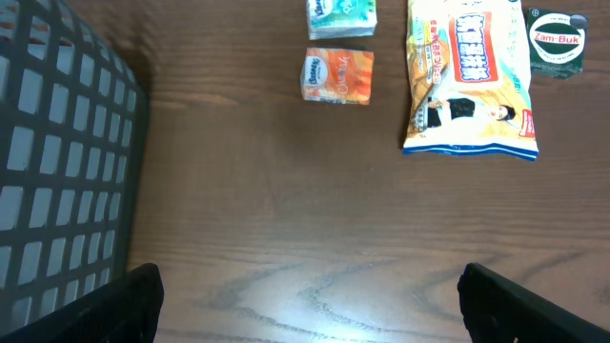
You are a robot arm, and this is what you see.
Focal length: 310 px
### What's the approach distance from the fingertips to the orange Kleenex pack?
27.0 cm

### Does the direction the gripper faces take it within 4 cm of the mint-green packet at (339, 18)? Answer yes or no.
no

### you're the gripper. is the small dark green packet at (556, 29) less than 20 cm from your fingertips? Answer yes or no.
no

### Horizontal and vertical move so the jaws point at the orange Kleenex pack?
right 3.2 cm, up 2.7 cm

### Suppose you drive the end effector forward by 12 cm. Would you still come up short of the mint-green packet at (339, 18)? Answer yes or no.
yes

